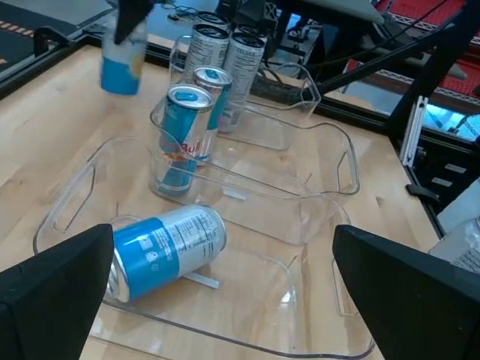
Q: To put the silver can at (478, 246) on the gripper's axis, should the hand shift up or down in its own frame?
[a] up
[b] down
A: [b]
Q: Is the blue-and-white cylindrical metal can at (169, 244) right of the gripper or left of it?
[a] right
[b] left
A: [b]
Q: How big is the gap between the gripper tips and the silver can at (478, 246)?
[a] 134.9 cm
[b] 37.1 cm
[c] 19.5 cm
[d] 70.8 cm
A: [b]
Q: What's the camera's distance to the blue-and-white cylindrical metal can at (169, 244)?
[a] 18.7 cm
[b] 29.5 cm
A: [b]
